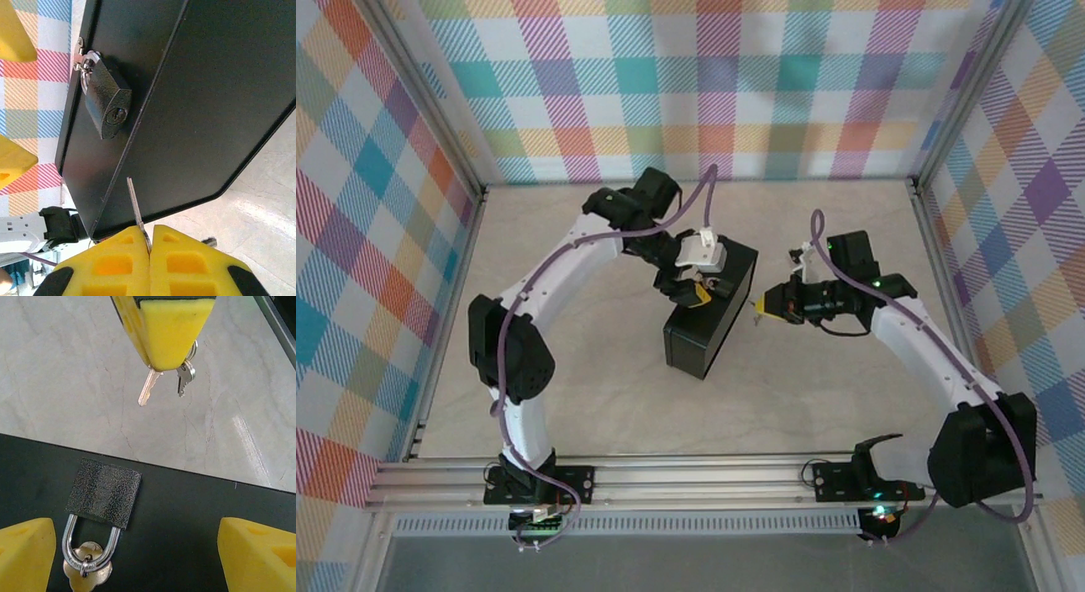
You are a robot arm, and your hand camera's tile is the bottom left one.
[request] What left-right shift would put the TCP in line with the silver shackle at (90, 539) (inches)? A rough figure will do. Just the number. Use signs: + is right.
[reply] -1
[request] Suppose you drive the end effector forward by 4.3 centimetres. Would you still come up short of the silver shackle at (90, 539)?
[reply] no
